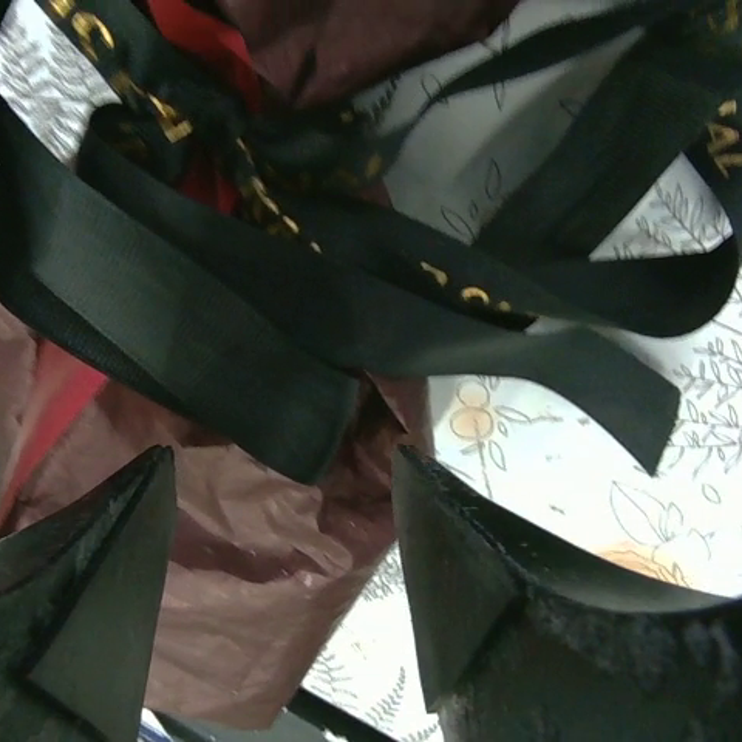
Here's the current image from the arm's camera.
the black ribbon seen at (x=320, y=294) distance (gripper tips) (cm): 4.2
